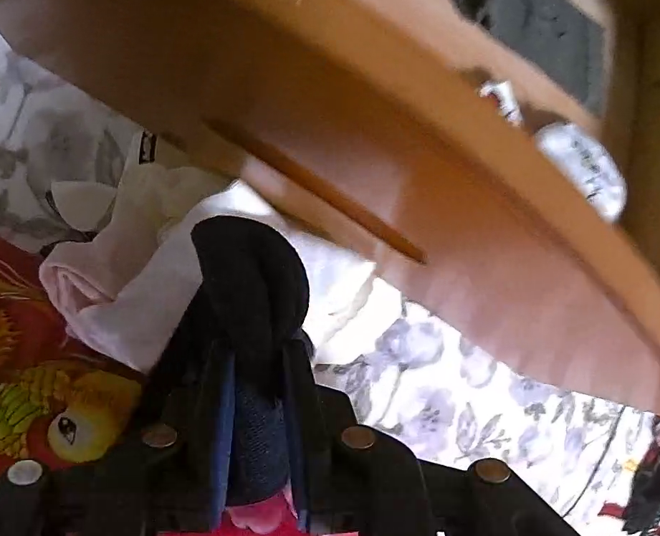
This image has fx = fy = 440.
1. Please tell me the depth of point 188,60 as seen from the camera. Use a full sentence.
From where the picture was taken, point 188,60 is about 10.8 cm away.
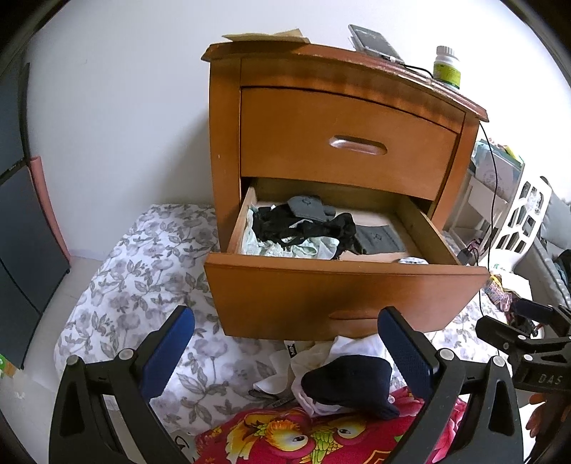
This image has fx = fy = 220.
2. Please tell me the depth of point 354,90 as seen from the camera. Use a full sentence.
From where the picture was taken, point 354,90 is about 24.8 cm away.
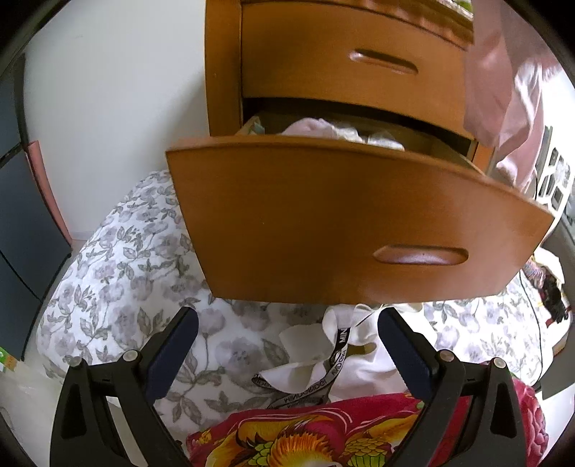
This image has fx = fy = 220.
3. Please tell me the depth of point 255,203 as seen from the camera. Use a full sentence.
From where the picture was taken, point 255,203 is about 12.8 cm away.
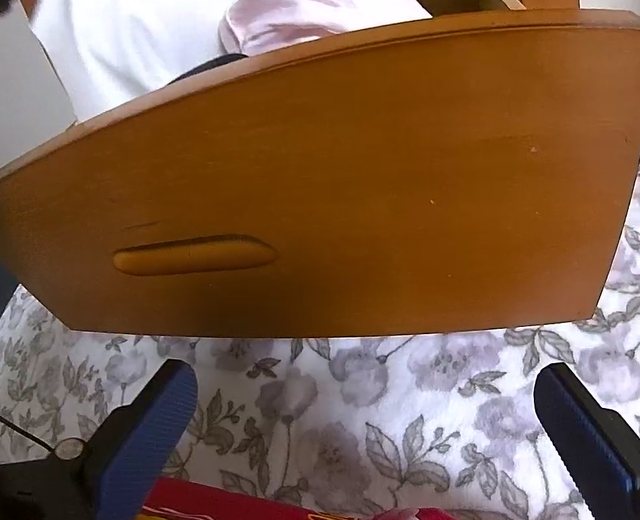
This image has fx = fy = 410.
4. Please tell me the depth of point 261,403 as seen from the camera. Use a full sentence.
From where the picture was taken, point 261,403 is about 33.7 cm away.
